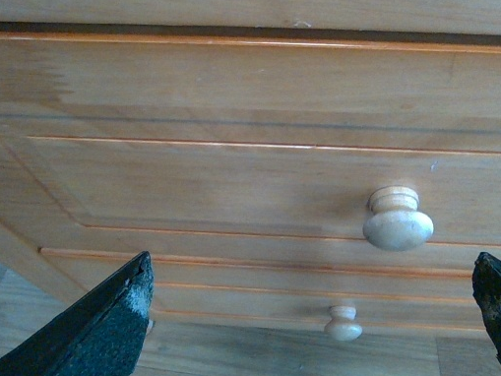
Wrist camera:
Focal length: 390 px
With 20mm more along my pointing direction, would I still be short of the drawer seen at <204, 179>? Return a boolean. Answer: True
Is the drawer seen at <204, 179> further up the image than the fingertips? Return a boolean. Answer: True
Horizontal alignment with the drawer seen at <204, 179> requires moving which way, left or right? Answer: left
